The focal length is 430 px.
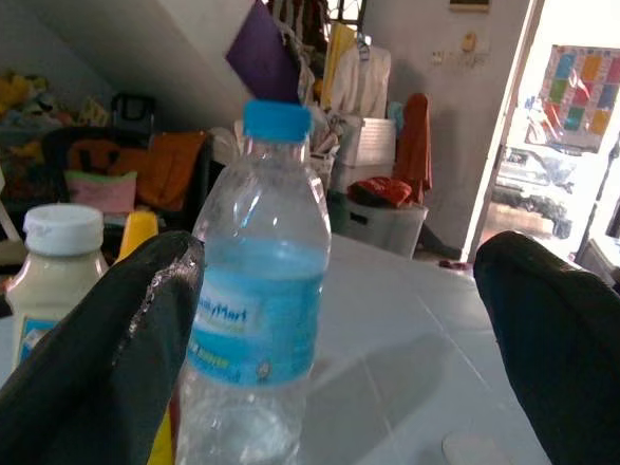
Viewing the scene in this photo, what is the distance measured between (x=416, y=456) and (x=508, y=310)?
248mm

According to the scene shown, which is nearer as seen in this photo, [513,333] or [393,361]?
[513,333]

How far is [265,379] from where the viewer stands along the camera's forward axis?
0.182m

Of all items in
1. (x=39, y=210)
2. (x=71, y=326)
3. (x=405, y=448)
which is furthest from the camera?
(x=405, y=448)

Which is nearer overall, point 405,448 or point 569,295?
point 569,295

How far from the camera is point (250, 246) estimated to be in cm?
17.0

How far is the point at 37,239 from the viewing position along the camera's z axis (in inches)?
8.68

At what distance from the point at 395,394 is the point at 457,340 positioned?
0.442 ft

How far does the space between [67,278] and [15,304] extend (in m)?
0.031

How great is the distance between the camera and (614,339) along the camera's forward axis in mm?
63

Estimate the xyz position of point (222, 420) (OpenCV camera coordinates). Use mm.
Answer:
(-39, 83, 190)

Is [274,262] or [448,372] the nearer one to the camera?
[274,262]

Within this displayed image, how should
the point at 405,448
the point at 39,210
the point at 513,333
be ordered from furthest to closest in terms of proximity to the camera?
the point at 405,448 → the point at 39,210 → the point at 513,333

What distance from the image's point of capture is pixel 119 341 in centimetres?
6.1

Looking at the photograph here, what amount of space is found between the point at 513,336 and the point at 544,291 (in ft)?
0.047

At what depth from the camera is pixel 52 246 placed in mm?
222

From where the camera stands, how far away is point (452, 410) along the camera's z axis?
0.344m

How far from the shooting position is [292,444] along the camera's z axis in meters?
0.206

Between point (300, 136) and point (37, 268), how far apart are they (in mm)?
159

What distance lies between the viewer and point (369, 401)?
34.3 cm

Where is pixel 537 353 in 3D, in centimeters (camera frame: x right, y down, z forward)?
(4.1, 2.2, 7.8)

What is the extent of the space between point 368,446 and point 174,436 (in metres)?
0.139

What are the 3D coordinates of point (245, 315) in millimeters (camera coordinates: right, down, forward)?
(-26, 33, 172)
